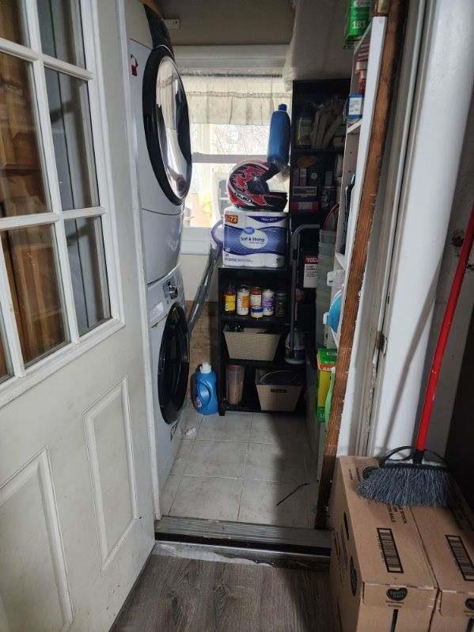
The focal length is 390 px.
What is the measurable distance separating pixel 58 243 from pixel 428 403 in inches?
39.3

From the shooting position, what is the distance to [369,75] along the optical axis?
3.46ft

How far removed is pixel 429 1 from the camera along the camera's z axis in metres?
0.89

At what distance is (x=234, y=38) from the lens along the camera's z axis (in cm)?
221

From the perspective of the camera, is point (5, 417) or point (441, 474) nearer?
point (5, 417)

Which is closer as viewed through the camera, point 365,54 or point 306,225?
point 365,54

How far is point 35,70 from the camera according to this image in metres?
0.83

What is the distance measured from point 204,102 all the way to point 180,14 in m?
0.44

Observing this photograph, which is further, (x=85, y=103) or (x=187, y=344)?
(x=187, y=344)

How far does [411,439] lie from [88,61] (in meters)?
1.38

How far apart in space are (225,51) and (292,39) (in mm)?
472

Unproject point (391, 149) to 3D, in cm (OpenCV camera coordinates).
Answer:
(43, -46, 108)

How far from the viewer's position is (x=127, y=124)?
3.82 ft

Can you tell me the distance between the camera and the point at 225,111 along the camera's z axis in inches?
92.7

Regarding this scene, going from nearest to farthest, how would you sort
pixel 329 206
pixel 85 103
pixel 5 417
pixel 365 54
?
1. pixel 5 417
2. pixel 85 103
3. pixel 365 54
4. pixel 329 206

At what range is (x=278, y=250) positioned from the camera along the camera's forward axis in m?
2.17

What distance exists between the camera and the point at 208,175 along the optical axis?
8.35ft

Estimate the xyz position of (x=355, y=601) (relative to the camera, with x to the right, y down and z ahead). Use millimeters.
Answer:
(290, 699, 955)

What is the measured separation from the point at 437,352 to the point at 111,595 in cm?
120

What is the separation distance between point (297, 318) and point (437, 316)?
1180mm

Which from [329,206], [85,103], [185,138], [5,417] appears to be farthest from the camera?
[329,206]

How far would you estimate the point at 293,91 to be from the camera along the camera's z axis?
207 centimetres

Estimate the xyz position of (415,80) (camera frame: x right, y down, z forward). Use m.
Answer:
(0.43, -0.57, 0.94)
